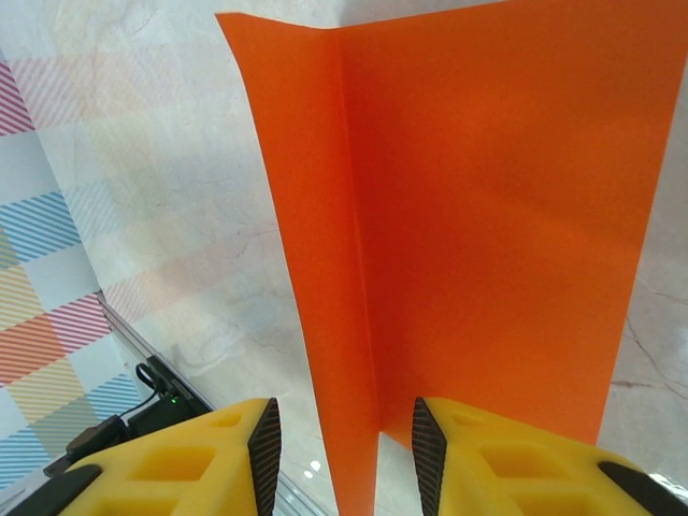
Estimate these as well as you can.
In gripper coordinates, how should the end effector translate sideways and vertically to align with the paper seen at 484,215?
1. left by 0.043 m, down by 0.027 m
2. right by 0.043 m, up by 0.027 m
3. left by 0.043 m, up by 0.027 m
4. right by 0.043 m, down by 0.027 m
2
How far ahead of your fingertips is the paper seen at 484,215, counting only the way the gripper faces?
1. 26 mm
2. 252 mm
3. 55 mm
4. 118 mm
3
